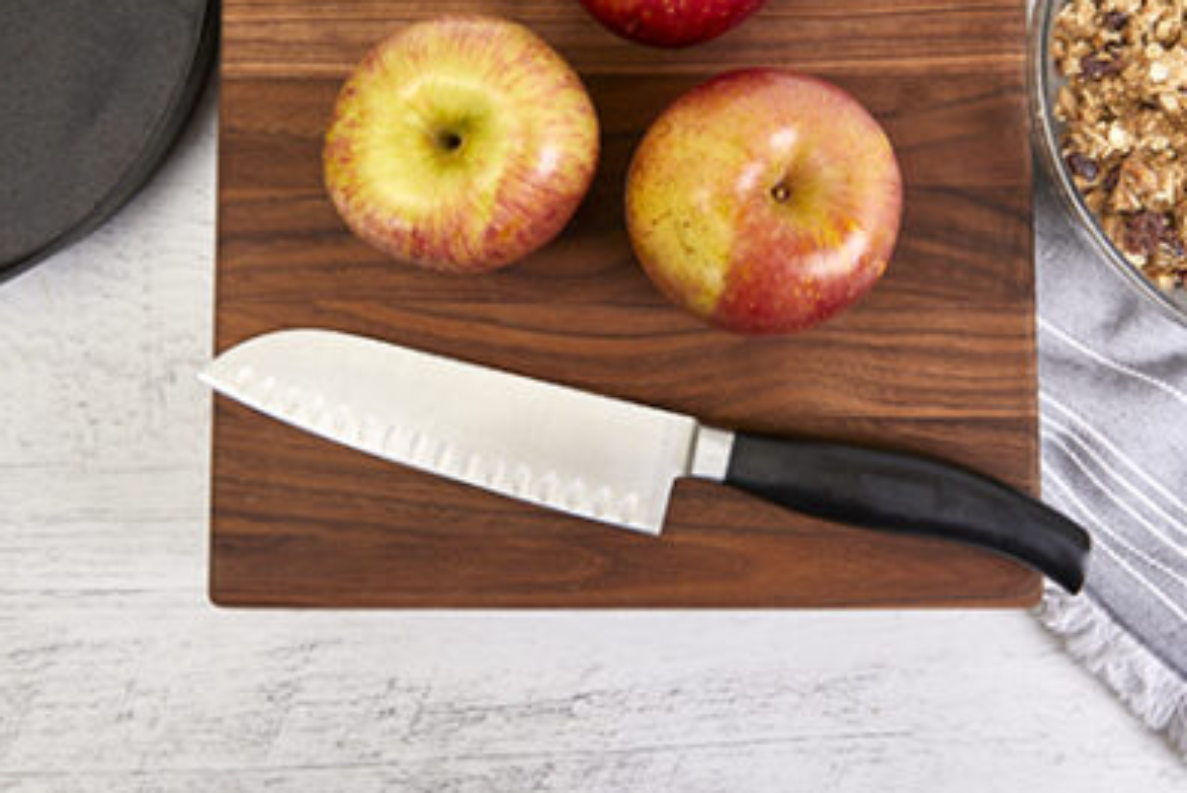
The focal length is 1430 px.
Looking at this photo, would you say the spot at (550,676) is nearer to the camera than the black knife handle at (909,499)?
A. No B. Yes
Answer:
A
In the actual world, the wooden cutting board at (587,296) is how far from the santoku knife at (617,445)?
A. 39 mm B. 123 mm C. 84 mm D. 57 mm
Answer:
D
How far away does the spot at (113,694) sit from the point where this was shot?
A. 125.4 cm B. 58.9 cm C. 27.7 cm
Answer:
B
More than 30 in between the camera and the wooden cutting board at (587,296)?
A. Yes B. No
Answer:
B
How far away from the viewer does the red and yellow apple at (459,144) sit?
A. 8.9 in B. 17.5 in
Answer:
B
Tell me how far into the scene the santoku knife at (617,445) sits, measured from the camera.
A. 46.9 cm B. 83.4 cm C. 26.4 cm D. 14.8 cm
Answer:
A
